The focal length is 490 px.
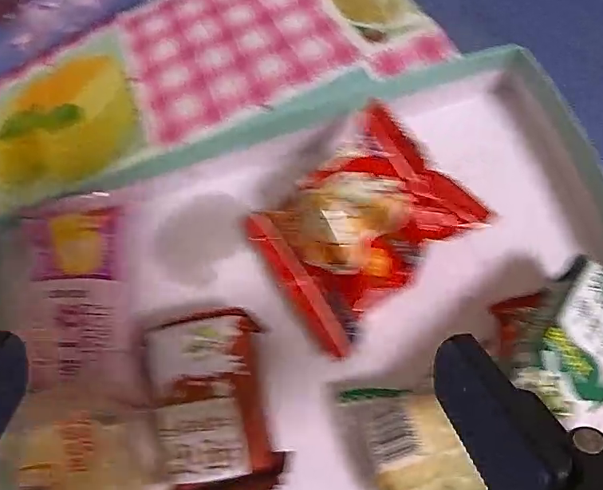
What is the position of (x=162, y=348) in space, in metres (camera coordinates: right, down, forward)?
(-0.053, 0.041, 0.184)

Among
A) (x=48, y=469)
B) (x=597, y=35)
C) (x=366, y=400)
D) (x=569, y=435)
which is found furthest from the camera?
(x=597, y=35)

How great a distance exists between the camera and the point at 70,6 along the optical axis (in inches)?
10.95

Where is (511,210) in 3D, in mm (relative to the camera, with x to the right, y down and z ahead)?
(96, -13, 209)

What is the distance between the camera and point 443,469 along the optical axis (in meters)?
0.159

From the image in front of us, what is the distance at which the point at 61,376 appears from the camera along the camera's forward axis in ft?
0.582

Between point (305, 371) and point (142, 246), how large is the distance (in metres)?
0.099

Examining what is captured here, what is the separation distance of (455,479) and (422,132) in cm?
15.5

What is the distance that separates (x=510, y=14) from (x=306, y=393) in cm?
23.4

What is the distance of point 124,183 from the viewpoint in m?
0.221

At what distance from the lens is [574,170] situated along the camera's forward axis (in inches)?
7.80

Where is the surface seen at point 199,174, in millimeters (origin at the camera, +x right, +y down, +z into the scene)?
(-49, -34, 230)

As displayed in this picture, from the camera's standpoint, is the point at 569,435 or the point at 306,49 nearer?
the point at 569,435

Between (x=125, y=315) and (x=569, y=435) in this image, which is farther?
(x=125, y=315)

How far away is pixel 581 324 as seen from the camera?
0.497 feet

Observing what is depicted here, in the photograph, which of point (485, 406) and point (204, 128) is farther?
point (204, 128)

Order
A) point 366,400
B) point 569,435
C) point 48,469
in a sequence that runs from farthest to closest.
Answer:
point 366,400 > point 48,469 > point 569,435

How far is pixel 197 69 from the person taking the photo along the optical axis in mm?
267

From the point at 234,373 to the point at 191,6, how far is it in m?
0.236

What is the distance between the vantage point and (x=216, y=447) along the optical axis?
0.169 meters

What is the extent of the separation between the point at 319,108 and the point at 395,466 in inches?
5.99

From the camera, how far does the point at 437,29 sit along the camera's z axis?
0.819 feet

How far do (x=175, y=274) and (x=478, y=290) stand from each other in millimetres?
136
